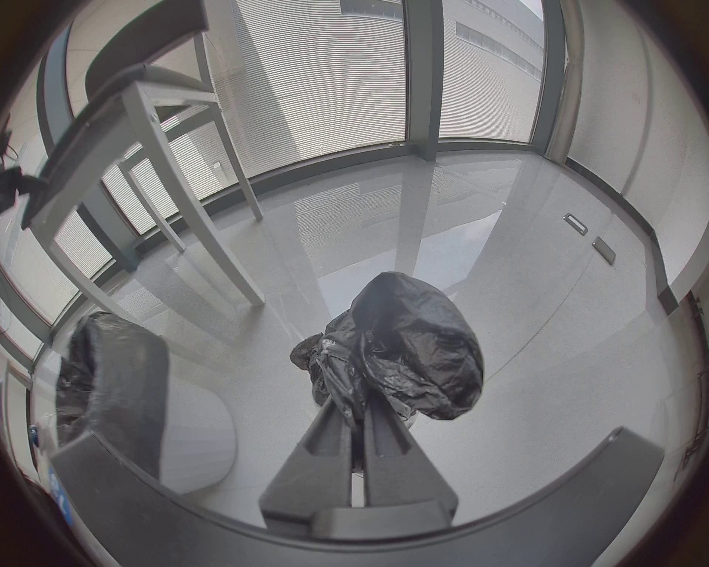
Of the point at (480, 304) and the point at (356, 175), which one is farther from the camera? Between the point at (356, 175) and the point at (480, 304), the one lying at greater depth is the point at (356, 175).
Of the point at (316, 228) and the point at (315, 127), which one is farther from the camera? Between the point at (315, 127) and the point at (316, 228), the one lying at greater depth is the point at (315, 127).
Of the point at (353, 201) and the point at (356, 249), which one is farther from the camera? Between the point at (356, 249) and the point at (353, 201), the one lying at greater depth is the point at (353, 201).
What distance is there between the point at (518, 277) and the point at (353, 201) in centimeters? The 3D distance between the point at (518, 277) and the point at (353, 201) comes to 52.7 cm.
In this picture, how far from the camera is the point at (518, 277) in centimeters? From the viewpoint of this photo, the point at (518, 277) is 36.6 cm away.
